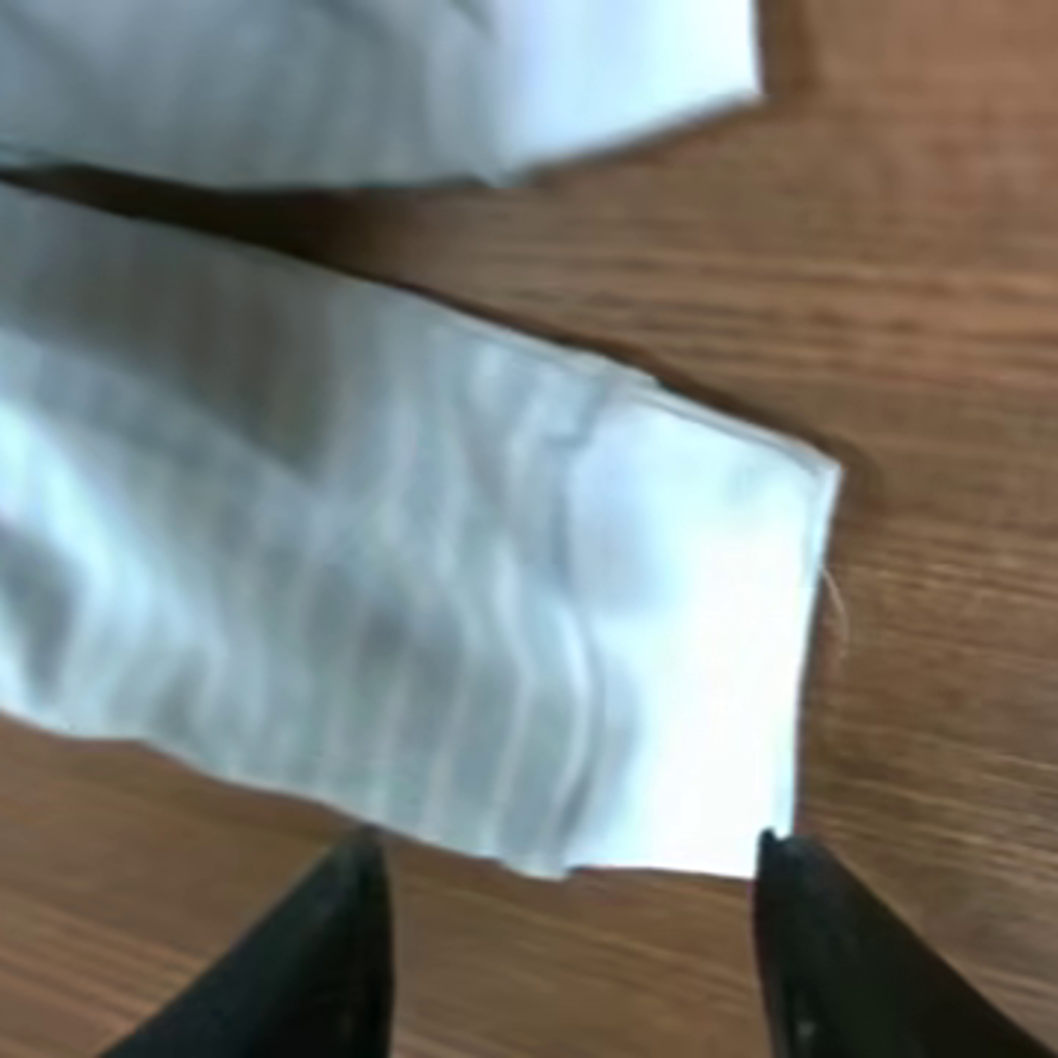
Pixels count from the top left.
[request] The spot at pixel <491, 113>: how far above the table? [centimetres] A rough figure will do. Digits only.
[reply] 0
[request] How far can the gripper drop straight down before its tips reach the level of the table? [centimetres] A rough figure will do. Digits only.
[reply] 5
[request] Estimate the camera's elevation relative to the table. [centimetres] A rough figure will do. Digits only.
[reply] 13
